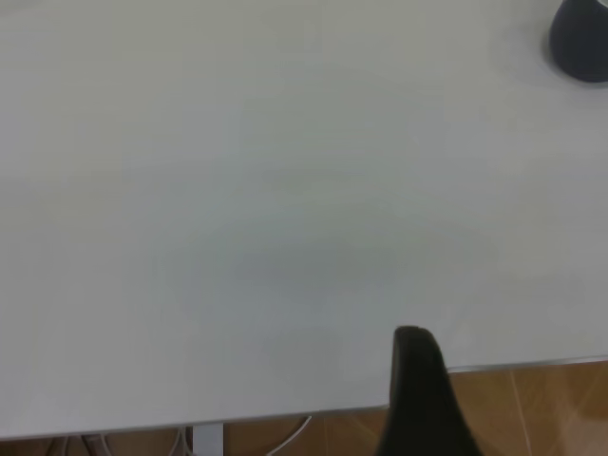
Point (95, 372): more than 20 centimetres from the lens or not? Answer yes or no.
yes

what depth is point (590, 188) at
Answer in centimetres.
52.1 centimetres

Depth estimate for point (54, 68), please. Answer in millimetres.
594 millimetres

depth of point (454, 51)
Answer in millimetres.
598 millimetres

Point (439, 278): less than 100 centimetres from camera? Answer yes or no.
yes

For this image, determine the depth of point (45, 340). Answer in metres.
0.466 metres

